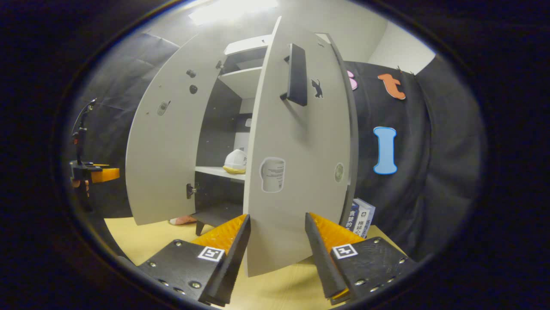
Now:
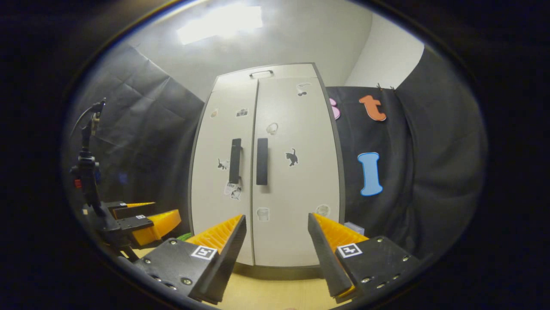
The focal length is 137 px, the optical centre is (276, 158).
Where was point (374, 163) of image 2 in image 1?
[391, 140]
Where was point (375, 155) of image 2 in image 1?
[392, 131]
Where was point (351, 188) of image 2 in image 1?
[364, 163]
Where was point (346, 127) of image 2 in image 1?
[364, 99]
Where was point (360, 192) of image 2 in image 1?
[373, 168]
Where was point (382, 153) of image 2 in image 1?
[399, 131]
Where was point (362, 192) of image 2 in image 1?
[375, 169]
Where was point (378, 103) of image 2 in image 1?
[397, 82]
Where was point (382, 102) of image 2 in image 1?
[401, 82]
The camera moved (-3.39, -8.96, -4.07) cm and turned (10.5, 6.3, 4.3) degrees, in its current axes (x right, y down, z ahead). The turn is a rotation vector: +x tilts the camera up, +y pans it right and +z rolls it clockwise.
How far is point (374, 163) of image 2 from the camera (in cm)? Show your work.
Match in image 1: (391, 140)
Lens distortion: too large to triangulate
Depth ≈ 70.6 cm
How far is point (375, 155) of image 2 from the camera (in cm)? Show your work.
Match in image 1: (392, 131)
Lens distortion: too large to triangulate
Depth ≈ 71.7 cm
